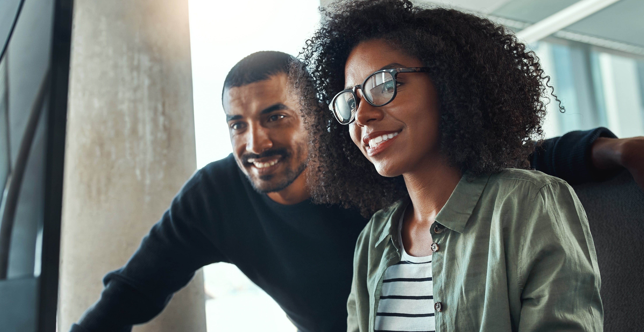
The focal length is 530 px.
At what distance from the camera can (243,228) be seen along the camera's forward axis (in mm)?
1596

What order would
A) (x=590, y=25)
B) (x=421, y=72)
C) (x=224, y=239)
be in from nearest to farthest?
(x=421, y=72), (x=224, y=239), (x=590, y=25)

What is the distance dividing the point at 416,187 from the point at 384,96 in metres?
0.22

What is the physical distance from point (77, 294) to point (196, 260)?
35 centimetres

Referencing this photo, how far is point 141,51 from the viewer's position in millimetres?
1660

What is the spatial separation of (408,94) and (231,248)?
793 mm

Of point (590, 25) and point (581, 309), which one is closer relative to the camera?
point (581, 309)

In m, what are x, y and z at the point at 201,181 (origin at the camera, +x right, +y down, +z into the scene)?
(-0.37, 0.05, 1.65)

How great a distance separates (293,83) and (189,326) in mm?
809

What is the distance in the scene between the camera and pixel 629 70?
12.0ft

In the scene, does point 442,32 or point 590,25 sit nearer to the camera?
point 442,32

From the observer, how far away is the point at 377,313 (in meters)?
1.14

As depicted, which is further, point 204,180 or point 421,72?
point 204,180

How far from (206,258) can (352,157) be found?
569mm

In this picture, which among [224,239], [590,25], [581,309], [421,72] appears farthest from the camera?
[590,25]

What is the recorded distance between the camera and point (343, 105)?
3.80ft

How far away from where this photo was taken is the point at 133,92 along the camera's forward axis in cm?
165

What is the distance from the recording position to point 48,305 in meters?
0.48

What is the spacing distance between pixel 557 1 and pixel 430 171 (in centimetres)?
316

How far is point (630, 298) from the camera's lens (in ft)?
3.59

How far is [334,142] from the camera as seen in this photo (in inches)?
55.3

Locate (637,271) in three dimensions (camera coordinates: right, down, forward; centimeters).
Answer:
(65, 22, 109)

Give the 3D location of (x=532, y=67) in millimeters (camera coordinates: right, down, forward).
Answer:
(495, -231, 1228)
